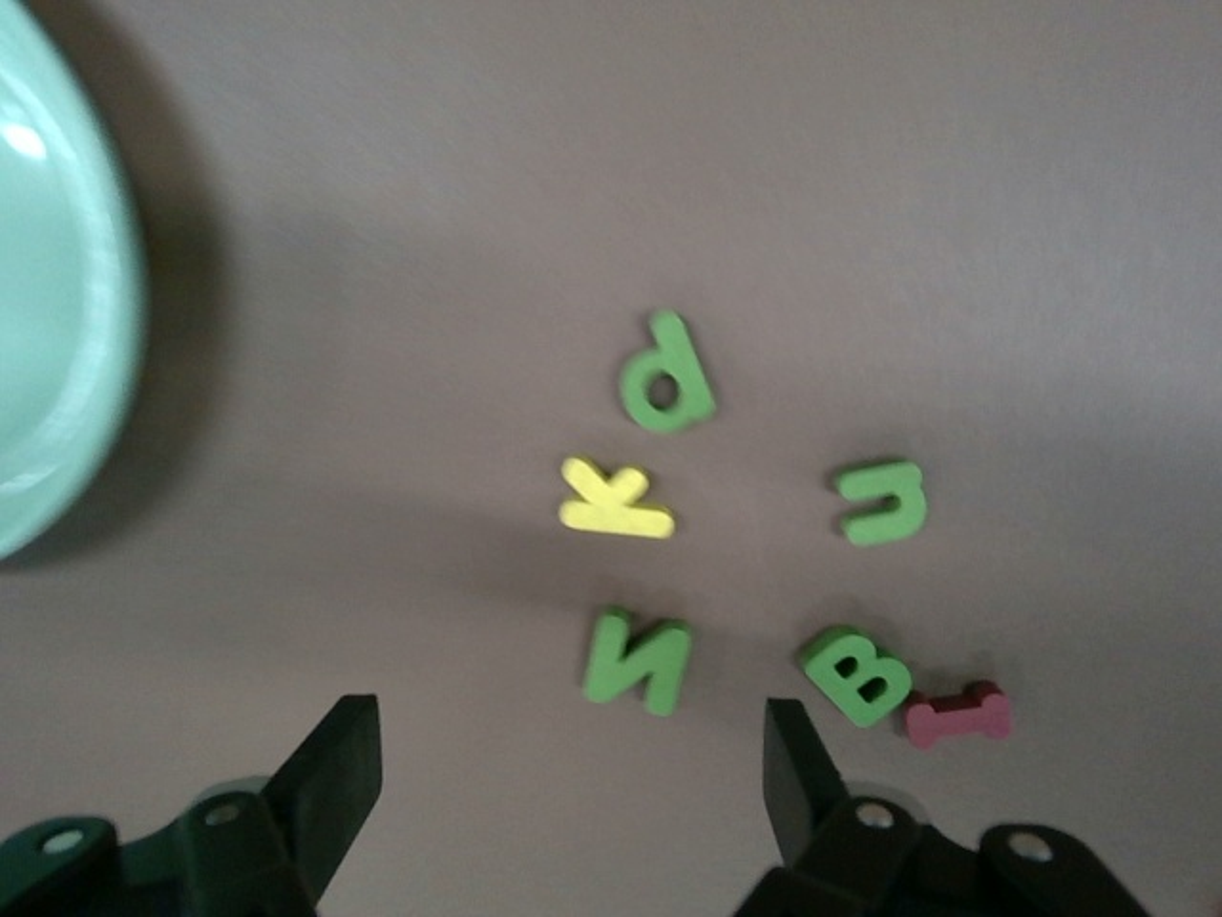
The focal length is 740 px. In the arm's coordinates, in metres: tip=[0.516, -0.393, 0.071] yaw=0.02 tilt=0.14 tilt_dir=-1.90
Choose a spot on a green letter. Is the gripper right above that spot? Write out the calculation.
Green letter: at (659, 654)
Spot straight below the gripper: (596, 605)
Gap right in the image ≈ 0.021 m
Gap up in the image ≈ -0.014 m
Image right, in the arm's axes = (cos(yaw), sin(yaw)) = (cos(0.02), sin(0.02)) = (1.000, 0.020)
Image up, in the arm's axes = (-sin(yaw), cos(yaw)) = (-0.020, 1.000)
Move = gap right · image right + gap up · image up = 0.021 · (1.000, 0.020) + (-0.014) · (-0.020, 1.000) = (0.021, -0.014) m
Target = tip + move = (0.516, -0.393) + (0.021, -0.014) = (0.537, -0.407) m
Length of the move = √(0.021² + (-0.014)²) = 0.025 m
Lined up (within 0.02 m)? 0.025 ≥ 0.02, so no
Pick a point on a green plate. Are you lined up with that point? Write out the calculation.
Green plate: at (69, 239)
Spot straight below the gripper: (596, 605)
Gap right in the image ≈ -0.148 m
Gap up in the image ≈ 0.117 m
Image right, in the arm's axes = (cos(yaw), sin(yaw)) = (cos(0.02), sin(0.02)) = (1.000, 0.020)
Image up, in the arm's axes = (-sin(yaw), cos(yaw)) = (-0.020, 1.000)
Move = gap right · image right + gap up · image up = -0.148 · (1.000, 0.020) + 0.117 · (-0.020, 1.000) = (-0.150, 0.114) m
Target = tip + move = (0.516, -0.393) + (-0.150, 0.114) = (0.366, -0.279) m
Length of the move = √((-0.150)² + 0.114²) = 0.188 m
Lined up (within 0.02 m)? 0.188 ≥ 0.02, so no
